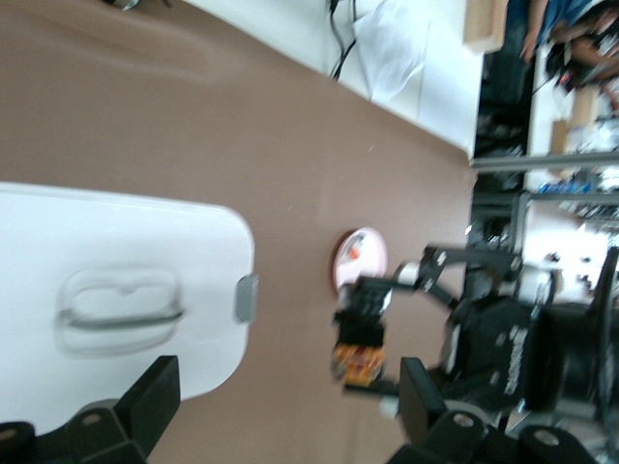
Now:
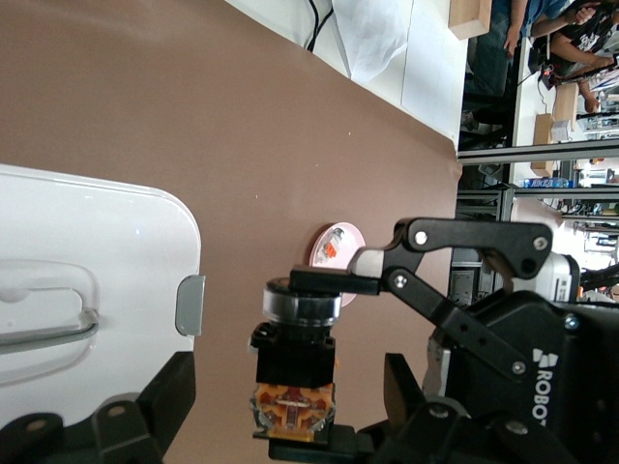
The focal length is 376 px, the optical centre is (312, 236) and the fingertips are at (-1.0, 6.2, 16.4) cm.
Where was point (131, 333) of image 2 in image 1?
[204, 319]
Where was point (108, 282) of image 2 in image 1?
[188, 280]
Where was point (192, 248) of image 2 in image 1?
[247, 254]
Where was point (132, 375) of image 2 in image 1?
[206, 350]
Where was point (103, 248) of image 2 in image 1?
[185, 255]
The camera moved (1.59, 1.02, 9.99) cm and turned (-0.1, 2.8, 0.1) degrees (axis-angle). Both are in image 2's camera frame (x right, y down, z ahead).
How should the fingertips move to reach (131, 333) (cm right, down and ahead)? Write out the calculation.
Match in image 1: (204, 319)
Lens distortion: small
With the camera's turn undone = (204, 319) rotated by (0.1, -2.8, -0.1) degrees = (184, 320)
Disparity in x = 184 - 131 = 53 px
Pixels from centre = 184 - 312 = -128 px
Depth = (focal length × move right - pixels from centre × move ahead) / disparity = (376 × 1.59 - (-128) × 9.99) / 53 = (597.84 - (-1278.72)) / 53 = 1876.56 / 53 = 35.4 cm
Right of the camera ≈ -17.3 cm
Down from the camera ≈ 9.3 cm
Offset = (right, down, depth) - fingertips = (-17.3, 9.3, 35.4) - (-1.0, 6.2, 16.4) = (-16.3, 3.1, 19.0) cm
Would the fingertips close on that exact spot? no
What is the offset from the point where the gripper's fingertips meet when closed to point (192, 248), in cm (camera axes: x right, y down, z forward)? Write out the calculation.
Match in image 1: (247, 254)
Lens distortion: small
With the camera's turn undone = (247, 254) rotated by (0.1, -2.8, -0.1) degrees = (228, 254)
Disparity in x = 228 - 192 = 36 px
Pixels from centre = 228 - 312 = -84 px
Depth = (focal length × move right - pixels from centre × move ahead) / disparity = (376 × 1.59 - (-84) × 9.99) / 36 = (597.84 - (-839.16)) / 36 = 1437 / 36 = 39.9 cm
Right of the camera = (x - centre x) × depth / focal length = (192 - 312) × 39.9 / 376 = -12.7 cm
Down from the camera = (y - centre y) × depth / focal length = (248 - 236) × 39.9 / 376 = 1.3 cm
Offset = (right, down, depth) - fingertips = (-12.7, 1.3, 39.9) - (-1.0, 6.2, 16.4) = (-11.7, -4.9, 23.5) cm
Would the fingertips close on that exact spot? no
